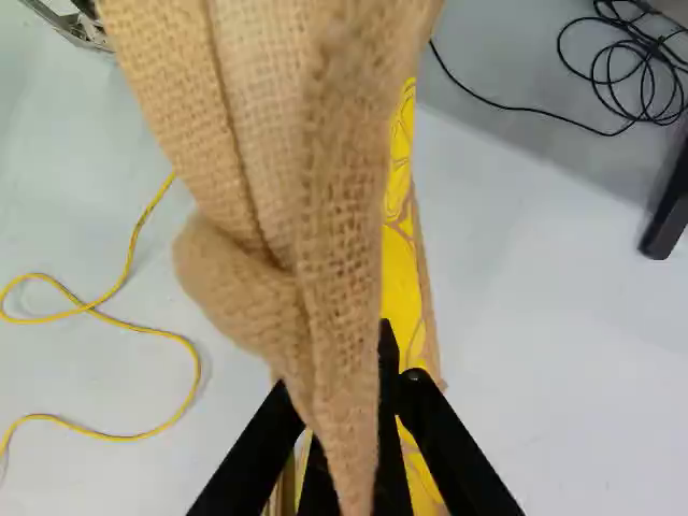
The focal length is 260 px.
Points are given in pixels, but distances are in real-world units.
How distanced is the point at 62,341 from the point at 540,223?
1.264 meters

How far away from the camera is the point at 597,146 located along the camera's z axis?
64.6cm

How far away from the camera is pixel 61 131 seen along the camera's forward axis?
604 millimetres

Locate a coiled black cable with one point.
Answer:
[635, 97]

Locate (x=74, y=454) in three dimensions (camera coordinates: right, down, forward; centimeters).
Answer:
(-75.9, 50.6, 66.2)

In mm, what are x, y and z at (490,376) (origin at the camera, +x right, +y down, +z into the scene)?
(364, 288, 680)

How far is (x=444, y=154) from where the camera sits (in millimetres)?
636

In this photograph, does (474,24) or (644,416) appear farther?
(644,416)

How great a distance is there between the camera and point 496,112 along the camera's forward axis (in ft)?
2.074

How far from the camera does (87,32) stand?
1.659ft

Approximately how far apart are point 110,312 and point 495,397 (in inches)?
40.13

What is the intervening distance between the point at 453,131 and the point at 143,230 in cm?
79.9

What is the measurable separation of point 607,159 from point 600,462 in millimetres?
842

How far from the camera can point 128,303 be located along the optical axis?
0.638 metres

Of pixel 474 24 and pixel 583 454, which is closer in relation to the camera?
pixel 474 24

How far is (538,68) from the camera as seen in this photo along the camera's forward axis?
627mm

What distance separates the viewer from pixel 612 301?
0.676 meters
